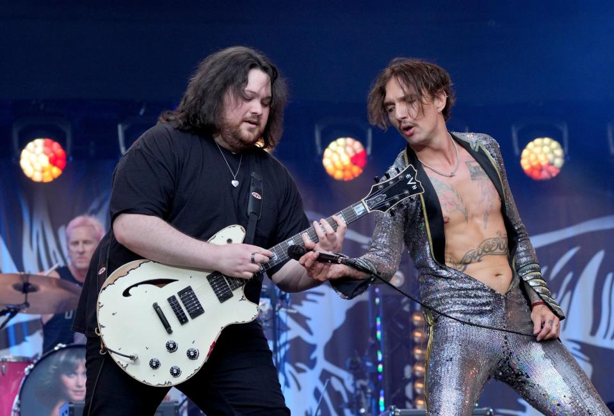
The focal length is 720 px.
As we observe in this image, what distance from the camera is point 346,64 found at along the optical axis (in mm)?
7578

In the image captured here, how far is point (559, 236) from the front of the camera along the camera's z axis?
7.66m

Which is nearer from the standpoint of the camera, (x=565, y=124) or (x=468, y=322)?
(x=468, y=322)

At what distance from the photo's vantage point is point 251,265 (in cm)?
303

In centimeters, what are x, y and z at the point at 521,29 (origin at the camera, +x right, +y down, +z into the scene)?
(225, -186, 759)

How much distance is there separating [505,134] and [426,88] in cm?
438

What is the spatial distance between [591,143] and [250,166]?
5417mm

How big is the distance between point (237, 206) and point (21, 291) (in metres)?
3.99

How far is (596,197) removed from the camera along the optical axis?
7672 mm

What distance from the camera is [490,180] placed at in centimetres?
352

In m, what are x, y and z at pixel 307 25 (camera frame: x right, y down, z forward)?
(0.00, -1.89, 7.52)

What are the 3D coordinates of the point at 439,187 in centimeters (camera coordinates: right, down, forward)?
(63, -10, 346)

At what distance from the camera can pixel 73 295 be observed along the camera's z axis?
667 centimetres

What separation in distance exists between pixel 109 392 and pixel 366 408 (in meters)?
4.37

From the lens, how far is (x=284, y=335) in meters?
7.16

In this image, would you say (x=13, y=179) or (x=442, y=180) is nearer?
(x=442, y=180)

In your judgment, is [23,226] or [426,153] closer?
[426,153]

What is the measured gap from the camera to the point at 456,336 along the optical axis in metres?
3.23

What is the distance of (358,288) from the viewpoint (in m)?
3.17

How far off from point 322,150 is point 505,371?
459 cm

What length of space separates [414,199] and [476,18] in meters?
4.68
